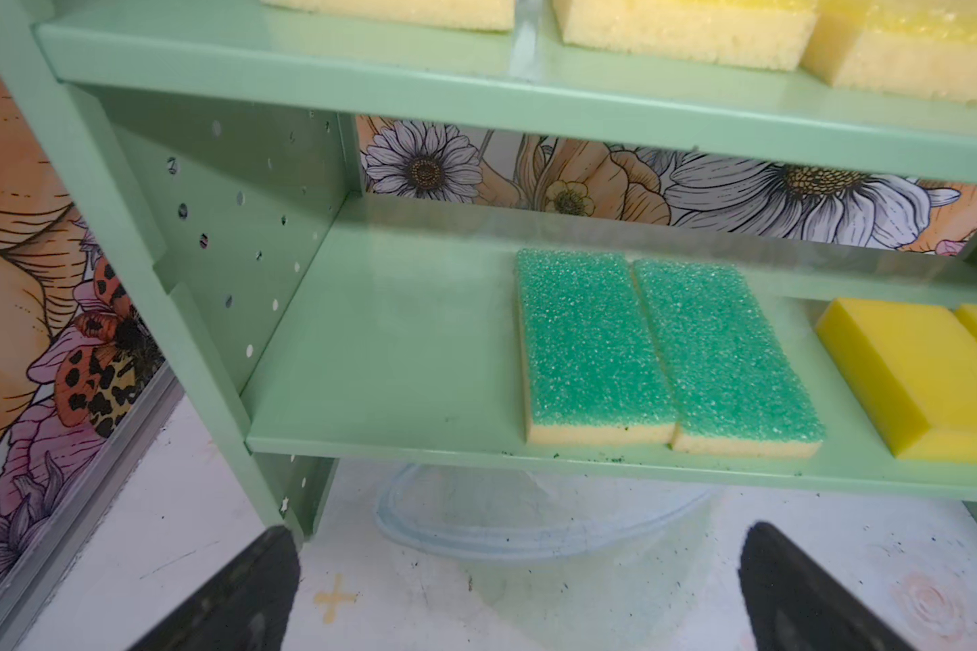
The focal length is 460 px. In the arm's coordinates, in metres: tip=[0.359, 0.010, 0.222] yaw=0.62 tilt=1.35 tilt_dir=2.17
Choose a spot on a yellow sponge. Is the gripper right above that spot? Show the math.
Yellow sponge: at (946, 405)
Where the gripper would land: below the image
Gap right in the image ≈ 0.213 m
Gap up in the image ≈ 0.094 m
Image right, in the arm's axes = (cos(yaw), sin(yaw)) = (cos(0.62), sin(0.62)) = (0.814, 0.581)
Image up, in the arm's axes = (-sin(yaw), cos(yaw)) = (-0.581, 0.814)
Move = gap right * image right + gap up * image up = 0.213 * (0.814, 0.581) + 0.094 * (-0.581, 0.814) = (0.119, 0.200) m
New position = tip + move = (0.359, 0.010) + (0.119, 0.200) = (0.478, 0.210) m
Distance to move = sqrt(0.119^2 + 0.200^2) = 0.233 m
Lined up (within 0.02 m)? 0.233 >= 0.02, so no
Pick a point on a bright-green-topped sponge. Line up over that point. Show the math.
Bright-green-topped sponge: at (748, 412)
Where the gripper would land: below the image
Gap right in the image ≈ 0.114 m
Gap up in the image ≈ 0.088 m
Image right, in the arm's axes = (cos(yaw), sin(yaw)) = (cos(0.62), sin(0.62)) = (0.814, 0.581)
Image up, in the arm's axes = (-sin(yaw), cos(yaw)) = (-0.581, 0.814)
Move = gap right * image right + gap up * image up = 0.114 * (0.814, 0.581) + 0.088 * (-0.581, 0.814) = (0.042, 0.138) m
New position = tip + move = (0.359, 0.010) + (0.042, 0.138) = (0.401, 0.148) m
Distance to move = sqrt(0.042^2 + 0.138^2) = 0.144 m
Lined up before the move (within 0.02 m)? 0.144 >= 0.02, so no
